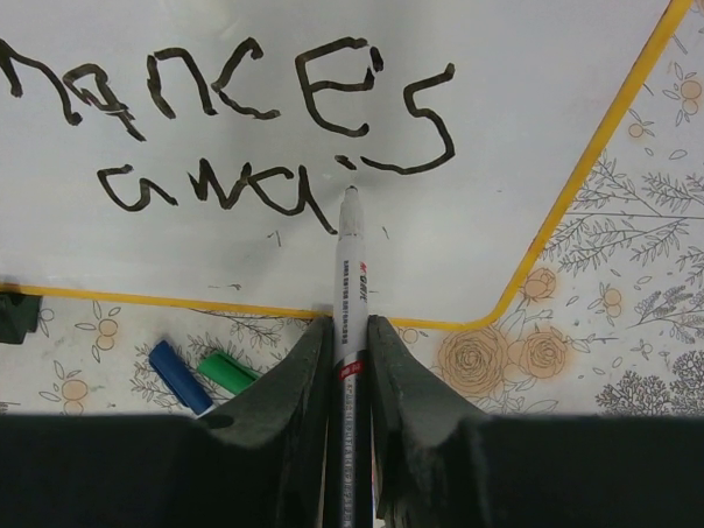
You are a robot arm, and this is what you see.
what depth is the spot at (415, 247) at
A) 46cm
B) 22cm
B)
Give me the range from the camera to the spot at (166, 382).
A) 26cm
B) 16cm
A)
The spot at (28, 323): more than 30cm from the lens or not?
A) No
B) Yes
A)
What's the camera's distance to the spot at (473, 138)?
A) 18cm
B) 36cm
A)
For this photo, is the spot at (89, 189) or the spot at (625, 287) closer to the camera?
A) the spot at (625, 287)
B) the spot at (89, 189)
B)
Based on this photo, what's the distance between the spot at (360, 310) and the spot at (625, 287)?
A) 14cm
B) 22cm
B)
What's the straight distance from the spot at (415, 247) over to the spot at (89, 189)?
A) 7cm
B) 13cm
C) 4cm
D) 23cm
B)
